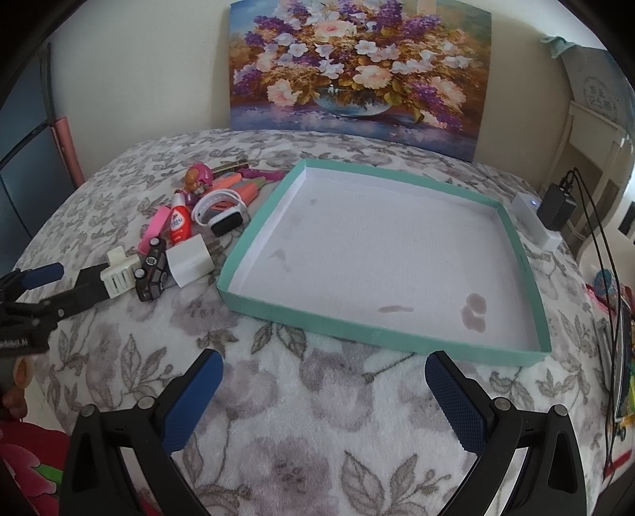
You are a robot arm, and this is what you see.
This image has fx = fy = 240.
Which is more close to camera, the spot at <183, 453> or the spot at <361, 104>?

the spot at <183, 453>

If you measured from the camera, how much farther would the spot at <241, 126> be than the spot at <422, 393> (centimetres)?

about 36.1 cm

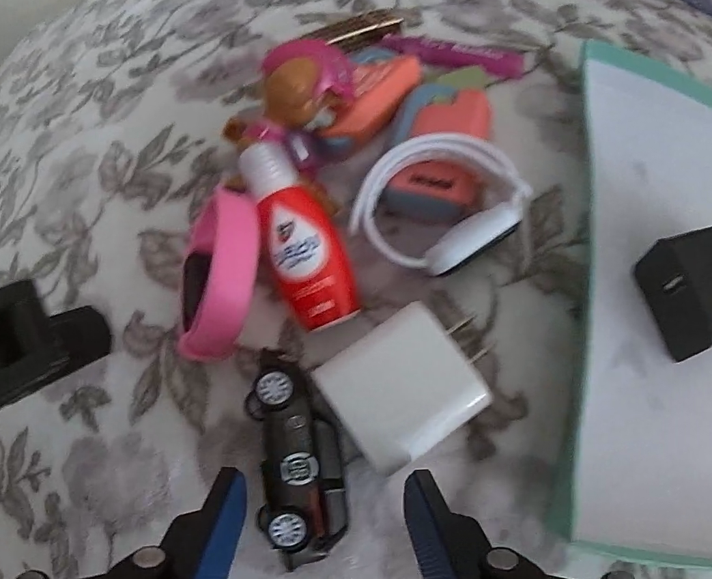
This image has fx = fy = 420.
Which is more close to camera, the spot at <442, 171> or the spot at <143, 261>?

the spot at <442, 171>

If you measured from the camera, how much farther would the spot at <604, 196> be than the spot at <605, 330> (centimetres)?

about 2.2 cm

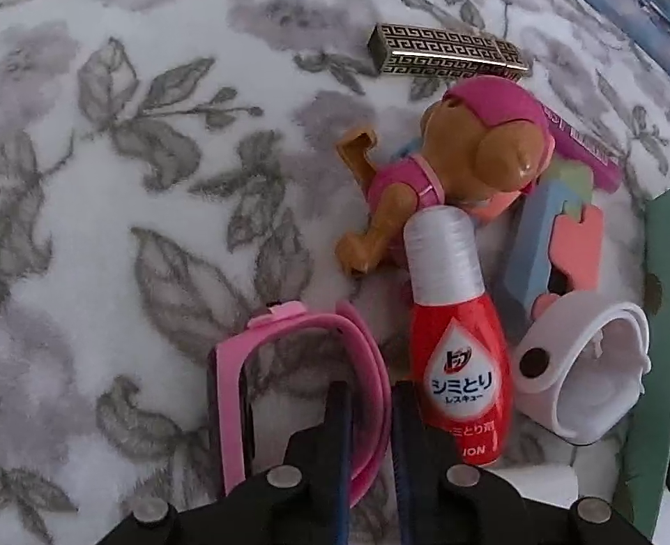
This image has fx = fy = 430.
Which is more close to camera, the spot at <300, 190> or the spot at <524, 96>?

the spot at <524, 96>

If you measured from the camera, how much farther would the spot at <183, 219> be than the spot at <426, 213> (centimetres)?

about 2.2 cm

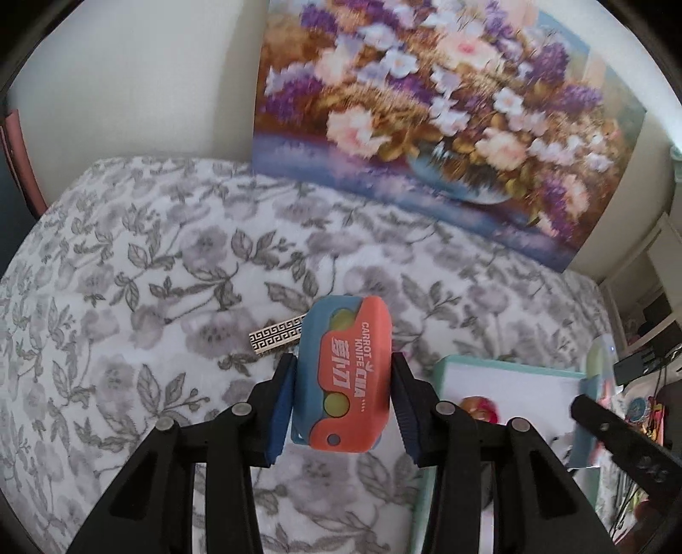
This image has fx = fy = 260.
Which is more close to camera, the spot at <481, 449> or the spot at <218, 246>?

the spot at <481, 449>

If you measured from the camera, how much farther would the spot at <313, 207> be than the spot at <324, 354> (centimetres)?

about 23.7 cm

